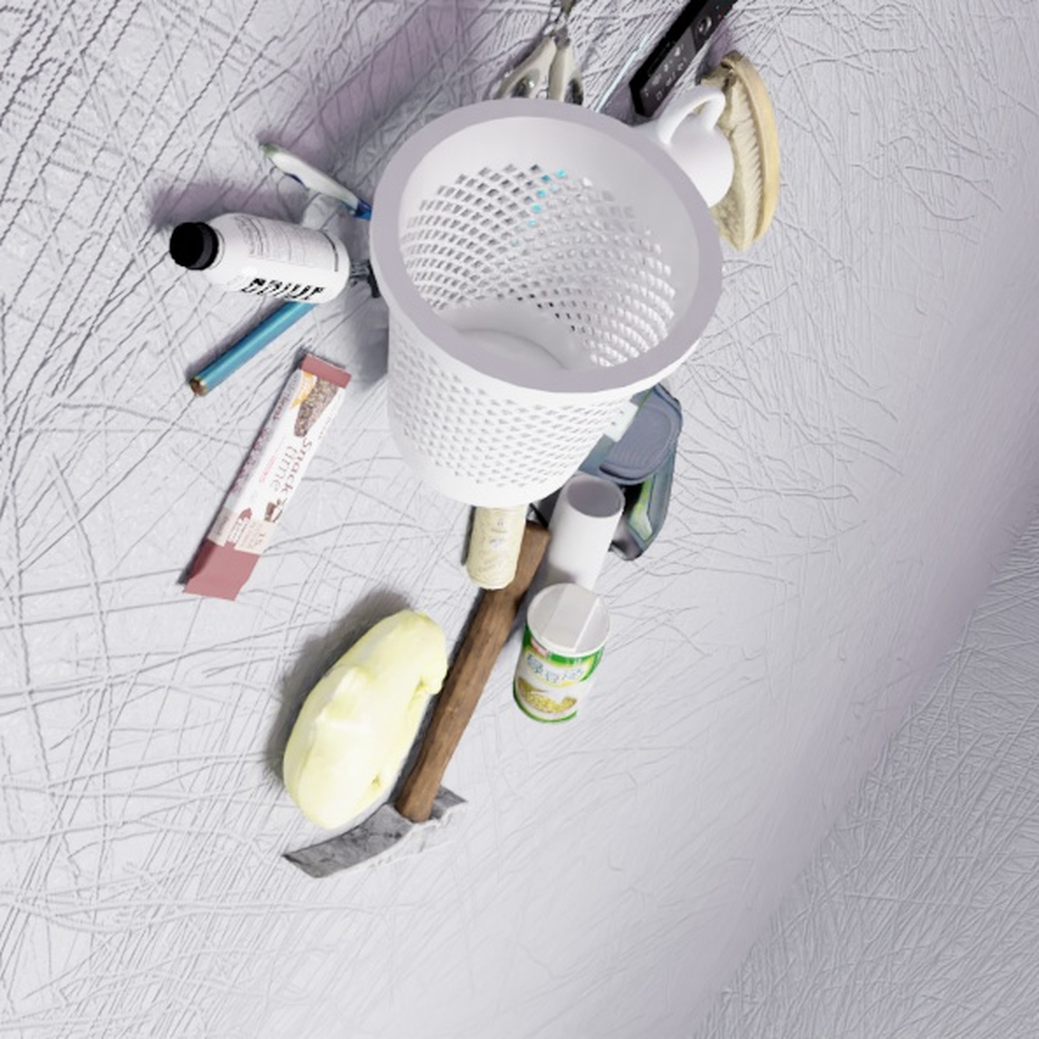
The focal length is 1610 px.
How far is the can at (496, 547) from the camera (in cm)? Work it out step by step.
Opposite edges: (501, 507), (487, 590)
True size across the line of sight ≈ 6.5 cm
Apparent size = sqrt((501 - 487)^2 + (590 - 507)^2) = 84 px
Distance from the camera = focal length * true size / apparent size = 1610 * 6.5 / 84 = 124.6 cm
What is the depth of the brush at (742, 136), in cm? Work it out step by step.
Opposite edges: (733, 51), (745, 250)
True size across the line of sight ≈ 15.9 cm
Apparent size = sqrt((745 - 733)^2 + (250 - 51)^2) = 199 px
Distance from the camera = focal length * true size / apparent size = 1610 * 15.9 / 199 = 128.6 cm
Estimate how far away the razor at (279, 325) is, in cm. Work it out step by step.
Opposite edges: (187, 382), (372, 272)
True size across the line of sight ≈ 12.2 cm
Apparent size = sqrt((372 - 187)^2 + (382 - 272)^2) = 215 px
Distance from the camera = focal length * true size / apparent size = 1610 * 12.2 / 215 = 91.4 cm
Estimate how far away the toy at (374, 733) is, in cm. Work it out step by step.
Opposite edges: (418, 610), (313, 825)
True size across the line of sight ≈ 17.1 cm
Apparent size = sqrt((418 - 313)^2 + (825 - 610)^2) = 239 px
Distance from the camera = focal length * true size / apparent size = 1610 * 17.1 / 239 = 115.2 cm
